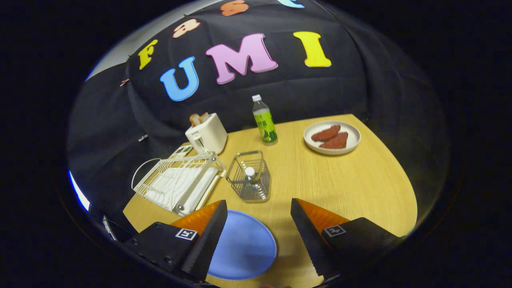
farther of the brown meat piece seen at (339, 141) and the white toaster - the white toaster
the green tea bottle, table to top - 195 millimetres
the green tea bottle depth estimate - 416 millimetres
